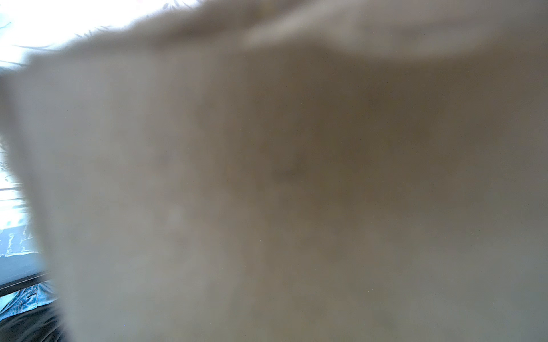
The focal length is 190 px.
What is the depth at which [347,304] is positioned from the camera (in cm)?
8.6

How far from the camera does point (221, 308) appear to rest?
70 mm

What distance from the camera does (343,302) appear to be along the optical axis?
86 mm

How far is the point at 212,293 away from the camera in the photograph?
3.86 inches

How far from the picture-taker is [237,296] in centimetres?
9.6

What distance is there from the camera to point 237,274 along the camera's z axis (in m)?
0.098

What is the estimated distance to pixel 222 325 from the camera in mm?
70

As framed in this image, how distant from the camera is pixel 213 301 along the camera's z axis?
9.7cm

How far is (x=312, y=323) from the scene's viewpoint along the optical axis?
8.8 centimetres
